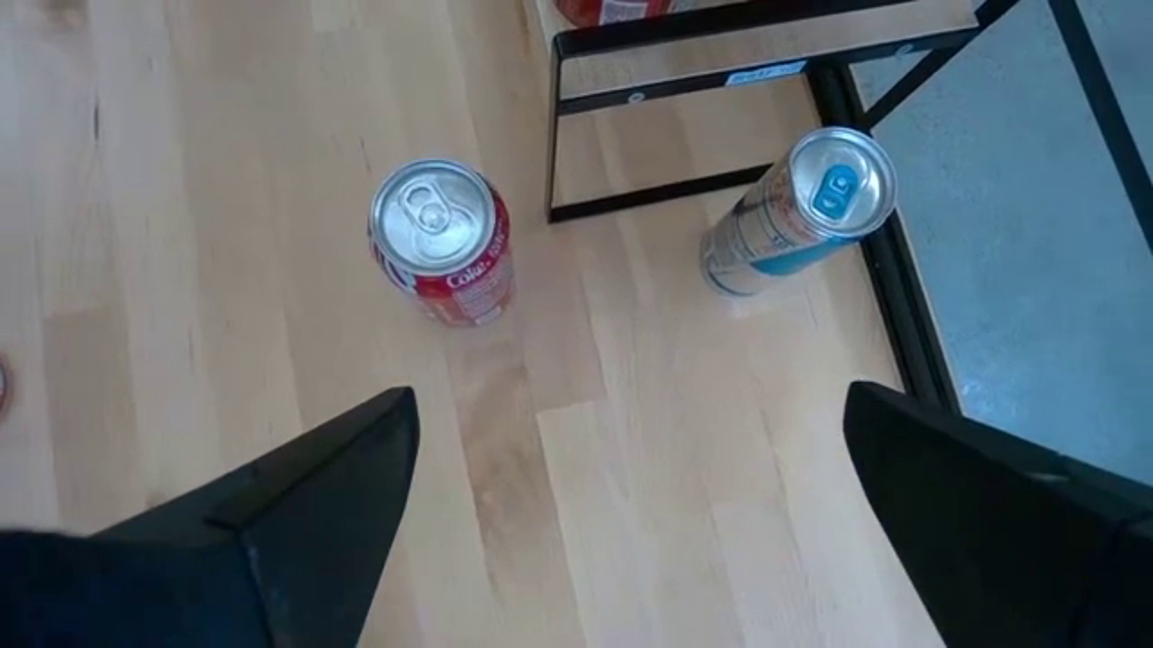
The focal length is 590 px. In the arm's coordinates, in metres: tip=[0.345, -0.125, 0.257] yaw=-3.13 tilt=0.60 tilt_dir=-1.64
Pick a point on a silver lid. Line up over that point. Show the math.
Silver lid: pixel (435, 209)
Spot straight below the gripper: (572, 455)
Offset right in the picture ≈ -0.067 m
Offset up in the picture ≈ 0.103 m
Picture right, in the arm's axes = (cos(yaw), sin(yaw)) = (cos(-3.13), sin(-3.13)) = (-1.000, -0.012)
Picture up, in the arm's axes = (-sin(yaw), cos(yaw)) = (0.012, -1.000)
Move = offset right × picture right + offset up × picture up = -0.067 × (-1.000, -0.012) + 0.103 × (0.012, -1.000) = (0.068, -0.102) m
Target = tip + move = (0.345, -0.125) + (0.068, -0.102) = (0.413, -0.227) m
Length of the move = √(0.068² + (-0.102)²) = 0.123 m
Already lined up (within 0.02 m)? 0.123 ≥ 0.02, so no
